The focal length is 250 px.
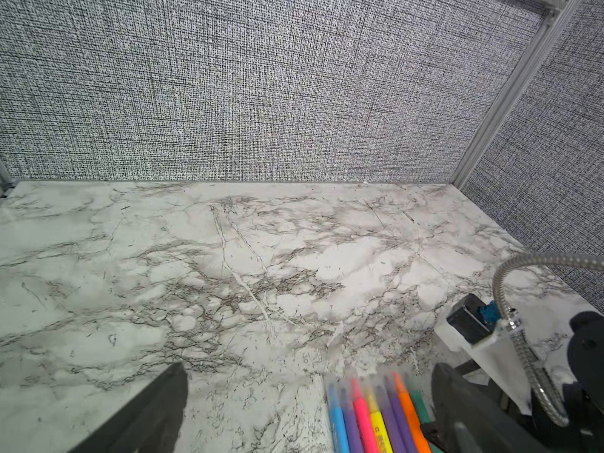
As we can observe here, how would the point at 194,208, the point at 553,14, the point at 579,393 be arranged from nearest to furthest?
the point at 579,393, the point at 194,208, the point at 553,14

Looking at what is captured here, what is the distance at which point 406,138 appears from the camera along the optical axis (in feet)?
2.444

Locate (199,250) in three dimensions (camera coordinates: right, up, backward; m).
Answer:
(-0.177, -0.040, -0.443)

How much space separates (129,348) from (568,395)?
0.449 m

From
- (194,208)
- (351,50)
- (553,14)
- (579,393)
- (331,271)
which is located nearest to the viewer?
(579,393)

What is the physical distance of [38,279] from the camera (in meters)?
0.355

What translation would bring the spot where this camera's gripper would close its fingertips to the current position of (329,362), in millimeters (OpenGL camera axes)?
(37, -123, -249)

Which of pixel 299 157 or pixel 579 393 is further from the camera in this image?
pixel 299 157

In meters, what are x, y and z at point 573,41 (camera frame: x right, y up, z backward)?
(0.660, 0.423, -0.607)

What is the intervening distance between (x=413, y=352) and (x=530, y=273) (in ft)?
1.376

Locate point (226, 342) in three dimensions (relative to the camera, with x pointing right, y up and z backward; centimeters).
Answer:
(-10.0, -14.6, -33.7)

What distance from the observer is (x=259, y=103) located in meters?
0.579

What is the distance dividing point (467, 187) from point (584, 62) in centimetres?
38.0

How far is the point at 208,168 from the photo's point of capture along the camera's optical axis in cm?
62.3

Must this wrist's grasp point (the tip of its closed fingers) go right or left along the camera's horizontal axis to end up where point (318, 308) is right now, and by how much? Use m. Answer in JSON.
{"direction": "right", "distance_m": 0.025}

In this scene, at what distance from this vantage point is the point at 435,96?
688 millimetres

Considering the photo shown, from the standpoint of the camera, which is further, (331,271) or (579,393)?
(331,271)

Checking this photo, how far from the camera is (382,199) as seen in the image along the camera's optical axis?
683mm

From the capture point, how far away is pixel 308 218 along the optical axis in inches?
22.27

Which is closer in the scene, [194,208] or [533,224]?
[194,208]

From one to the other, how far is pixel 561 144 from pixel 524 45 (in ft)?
0.861

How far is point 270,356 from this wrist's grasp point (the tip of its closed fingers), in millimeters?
268

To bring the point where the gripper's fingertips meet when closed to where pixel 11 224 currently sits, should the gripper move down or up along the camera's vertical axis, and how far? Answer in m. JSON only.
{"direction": "up", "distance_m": 0.055}

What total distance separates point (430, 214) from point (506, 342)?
493mm

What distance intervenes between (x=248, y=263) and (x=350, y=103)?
45.4cm

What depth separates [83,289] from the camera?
0.356 metres

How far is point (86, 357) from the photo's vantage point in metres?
0.298
